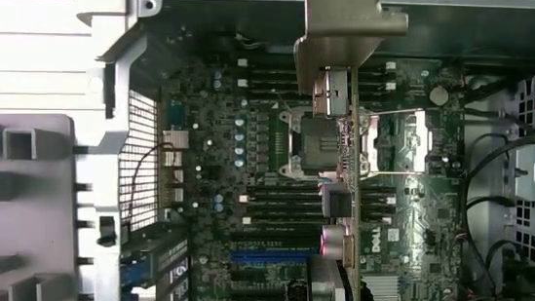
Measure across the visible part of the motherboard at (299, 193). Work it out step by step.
Actual size ~ 29.3 cm
Edge pixels: (173, 190), (458, 197)
Apparent size = sqrt((458 - 173)**2 + (197 - 190)**2) = 285 px
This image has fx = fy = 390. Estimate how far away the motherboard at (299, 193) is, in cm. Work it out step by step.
Depth = focal length * actual size / apparent size = 390 * 29.3 / 285 = 40.1 cm
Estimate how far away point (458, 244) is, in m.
0.406
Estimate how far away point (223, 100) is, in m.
0.391
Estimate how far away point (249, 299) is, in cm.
39.8
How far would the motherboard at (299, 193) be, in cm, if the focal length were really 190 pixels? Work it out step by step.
Depth = focal length * actual size / apparent size = 190 * 29.3 / 285 = 19.5 cm
